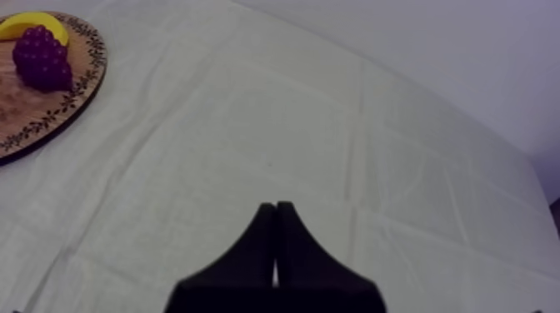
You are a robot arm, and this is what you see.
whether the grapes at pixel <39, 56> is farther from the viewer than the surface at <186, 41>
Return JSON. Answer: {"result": false}
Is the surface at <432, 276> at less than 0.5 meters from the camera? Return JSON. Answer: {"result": true}
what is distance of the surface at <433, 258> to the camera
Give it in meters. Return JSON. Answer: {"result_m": 0.329}
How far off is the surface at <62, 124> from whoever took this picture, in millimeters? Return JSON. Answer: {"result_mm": 303}
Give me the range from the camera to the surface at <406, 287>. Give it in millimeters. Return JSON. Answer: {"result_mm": 292}
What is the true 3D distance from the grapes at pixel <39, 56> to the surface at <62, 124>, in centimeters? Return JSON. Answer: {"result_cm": 11.4}
